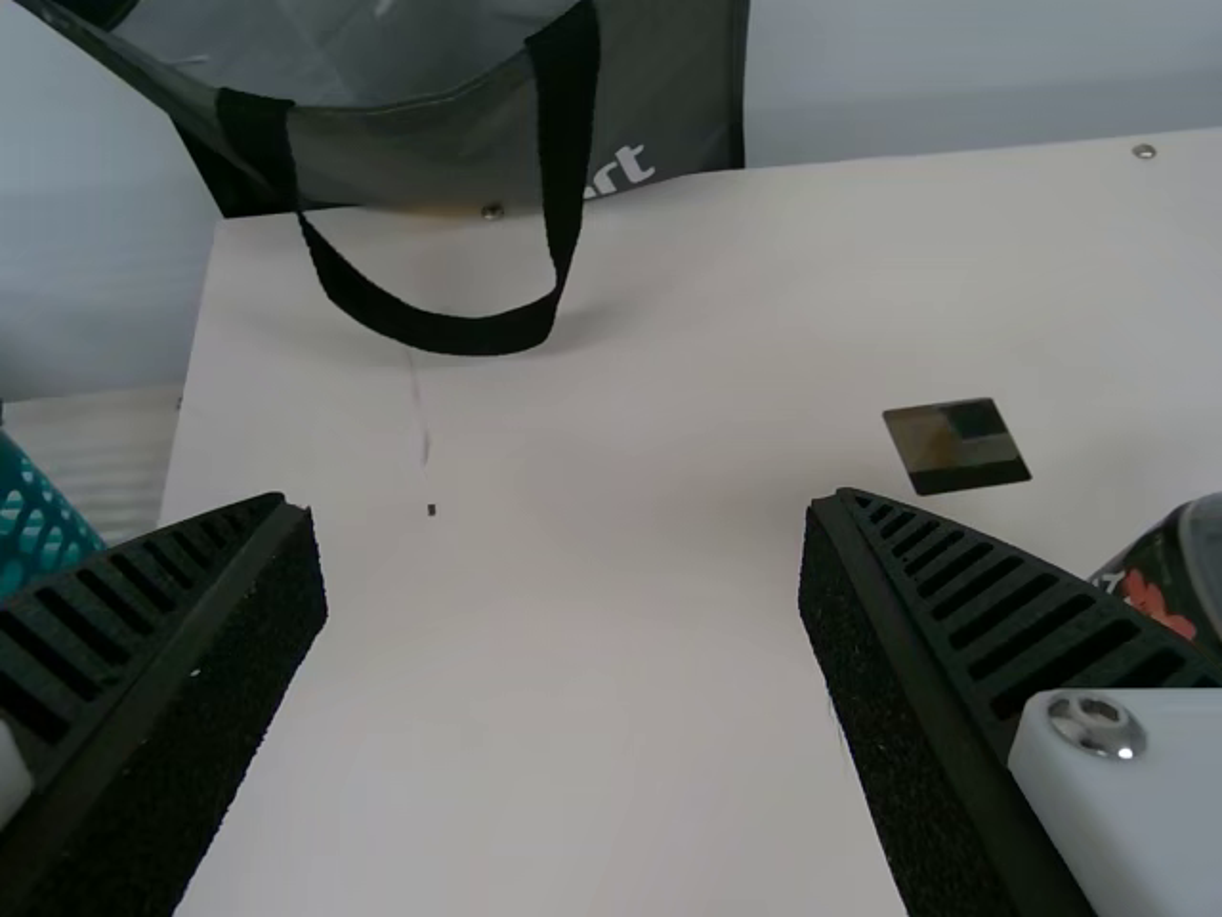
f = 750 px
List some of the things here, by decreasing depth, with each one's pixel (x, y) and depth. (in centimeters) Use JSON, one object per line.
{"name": "dark square card", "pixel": [955, 446], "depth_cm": 37.8}
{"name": "teal plastic basket", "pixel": [41, 532], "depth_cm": 36.8}
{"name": "gray tote bag", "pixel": [558, 106], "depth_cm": 25.3}
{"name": "black can", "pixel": [1173, 574], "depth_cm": 21.9}

